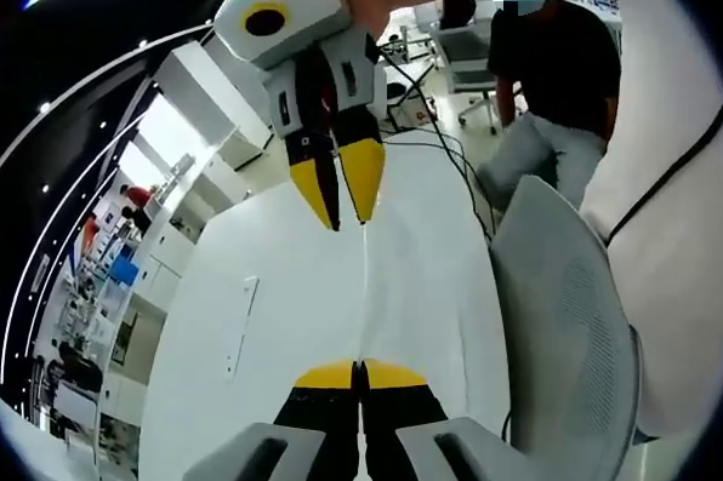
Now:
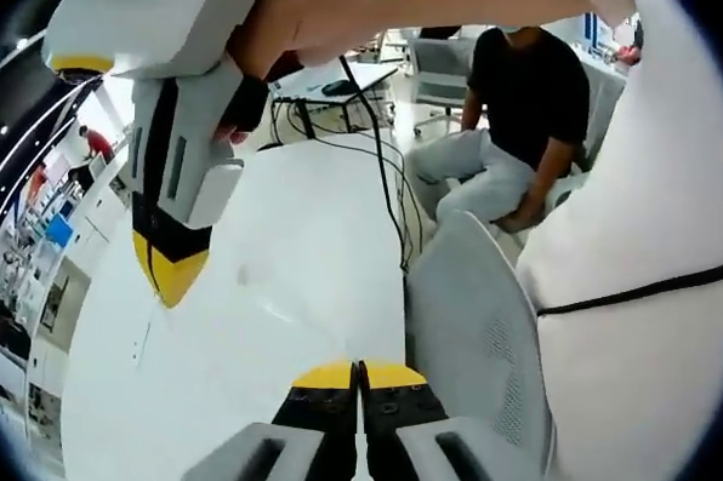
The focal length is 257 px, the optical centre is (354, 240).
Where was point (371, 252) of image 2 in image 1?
[454, 231]
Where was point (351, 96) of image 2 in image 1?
[401, 96]
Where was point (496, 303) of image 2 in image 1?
[572, 246]
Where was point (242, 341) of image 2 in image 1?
[344, 332]
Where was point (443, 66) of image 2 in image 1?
[470, 51]
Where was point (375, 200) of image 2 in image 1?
[447, 186]
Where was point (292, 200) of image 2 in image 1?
hidden
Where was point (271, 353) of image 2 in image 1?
[375, 337]
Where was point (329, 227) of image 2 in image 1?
[410, 216]
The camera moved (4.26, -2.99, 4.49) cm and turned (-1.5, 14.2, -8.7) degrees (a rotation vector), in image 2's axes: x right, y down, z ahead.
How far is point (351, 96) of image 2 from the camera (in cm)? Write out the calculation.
Same point in image 1: (401, 96)
Lens distortion: too large to triangulate
Depth: about 59.7 cm
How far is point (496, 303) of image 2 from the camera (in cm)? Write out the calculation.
Same point in image 1: (572, 246)
Lens distortion: too large to triangulate
Depth: about 22.8 cm
